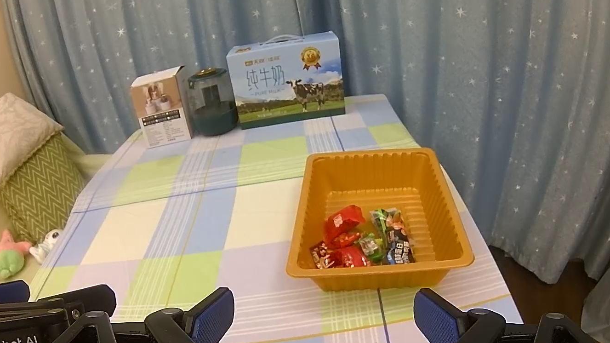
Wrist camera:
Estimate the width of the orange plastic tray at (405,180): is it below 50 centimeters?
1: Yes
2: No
1
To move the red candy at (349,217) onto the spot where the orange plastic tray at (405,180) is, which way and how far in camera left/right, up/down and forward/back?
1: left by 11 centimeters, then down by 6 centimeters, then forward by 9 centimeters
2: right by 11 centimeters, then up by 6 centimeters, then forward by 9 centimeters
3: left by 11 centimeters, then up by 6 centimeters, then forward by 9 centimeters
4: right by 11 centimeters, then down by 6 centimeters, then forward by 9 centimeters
2
